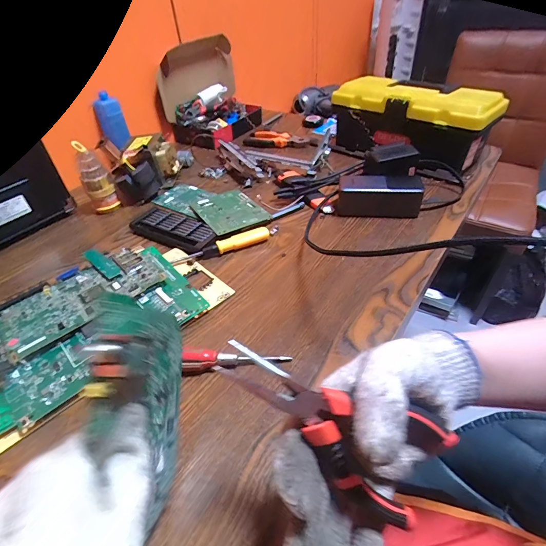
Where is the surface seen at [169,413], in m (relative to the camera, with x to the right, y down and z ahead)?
(-0.083, 0.113, 0.271)

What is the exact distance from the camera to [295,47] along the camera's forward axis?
49.58 inches

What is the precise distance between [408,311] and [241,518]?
274 mm

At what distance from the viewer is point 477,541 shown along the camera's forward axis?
0.345 meters

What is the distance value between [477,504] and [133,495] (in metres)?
0.551

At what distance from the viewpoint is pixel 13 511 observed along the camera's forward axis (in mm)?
150

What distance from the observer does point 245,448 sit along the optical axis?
299 millimetres

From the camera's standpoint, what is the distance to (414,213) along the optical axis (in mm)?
542

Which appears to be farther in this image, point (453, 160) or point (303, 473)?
point (453, 160)

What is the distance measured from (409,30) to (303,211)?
2.804ft

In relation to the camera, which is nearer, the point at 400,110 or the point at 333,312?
the point at 333,312

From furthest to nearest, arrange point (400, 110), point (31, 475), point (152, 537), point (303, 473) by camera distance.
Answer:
point (400, 110) → point (152, 537) → point (303, 473) → point (31, 475)

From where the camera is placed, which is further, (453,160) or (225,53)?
(225,53)

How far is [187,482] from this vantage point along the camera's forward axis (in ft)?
0.922

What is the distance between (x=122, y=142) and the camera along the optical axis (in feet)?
2.219

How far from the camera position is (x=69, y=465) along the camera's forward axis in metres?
0.165

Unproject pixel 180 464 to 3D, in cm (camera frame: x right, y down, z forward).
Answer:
(-8.0, 16.6, 29.2)

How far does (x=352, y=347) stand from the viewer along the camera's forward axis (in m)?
0.371

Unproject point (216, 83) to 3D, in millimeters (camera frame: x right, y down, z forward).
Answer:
(-142, -475, 848)

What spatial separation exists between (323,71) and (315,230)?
38.74 inches

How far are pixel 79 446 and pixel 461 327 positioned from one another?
4.291 feet

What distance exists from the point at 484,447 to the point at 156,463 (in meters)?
0.482

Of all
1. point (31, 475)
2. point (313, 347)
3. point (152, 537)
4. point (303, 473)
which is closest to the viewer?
point (31, 475)
